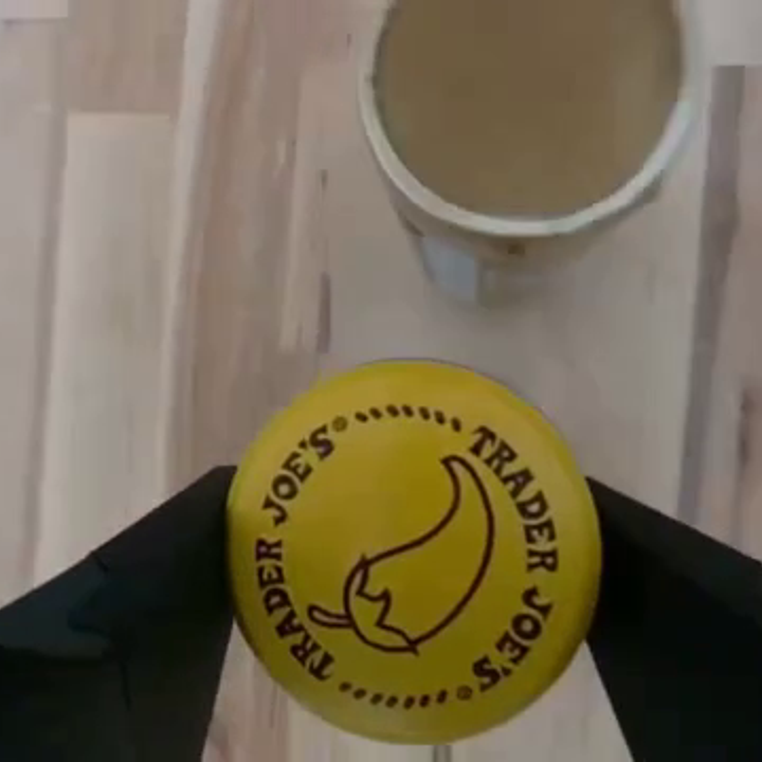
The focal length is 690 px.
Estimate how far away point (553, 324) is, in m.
0.224
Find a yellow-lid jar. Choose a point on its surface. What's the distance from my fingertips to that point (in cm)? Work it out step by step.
Where the fingertips would meet: pixel (409, 506), depth ≈ 10.9 cm
Yellow-lid jar: pixel (407, 555), depth ≈ 8.3 cm
Forward = object depth - fingertip depth = 8.3 - 10.9 = -2.6 cm
Right of the fingertips ≈ -0.3 cm
Down from the fingertips ≈ 0.2 cm
Straight-line distance = sqrt(forward^2 + right^2 + down^2) = sqrt((-2.6)^2 + (-0.3)^2 + 0.2^2) = 2.6 cm
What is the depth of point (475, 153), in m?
0.121
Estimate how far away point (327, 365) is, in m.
0.237
